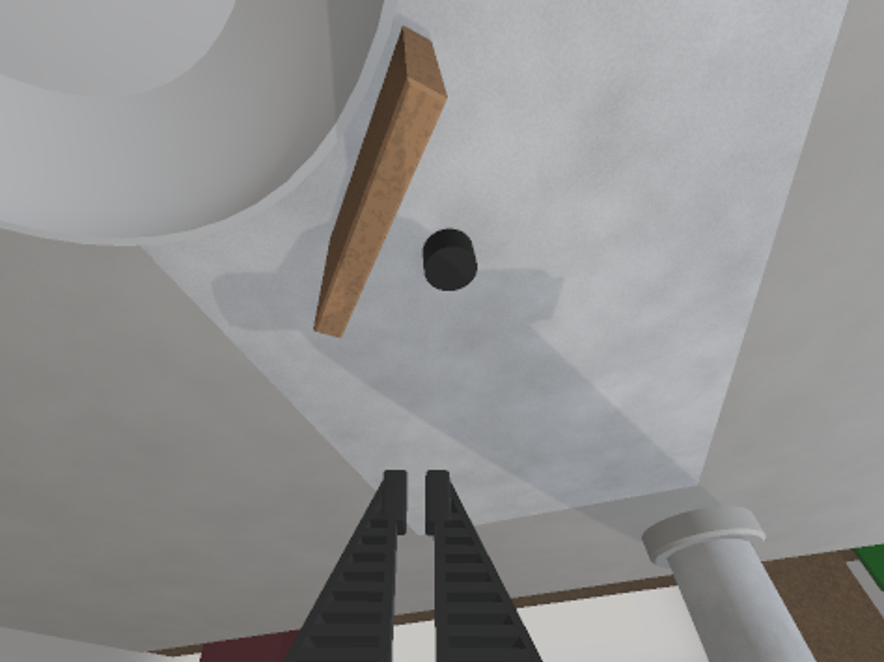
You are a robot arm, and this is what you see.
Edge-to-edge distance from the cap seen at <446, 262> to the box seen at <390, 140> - 0.02 m
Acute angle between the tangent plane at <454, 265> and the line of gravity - 90°
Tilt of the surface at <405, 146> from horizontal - 0°
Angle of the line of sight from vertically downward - 44°
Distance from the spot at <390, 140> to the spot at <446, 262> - 0.06 m
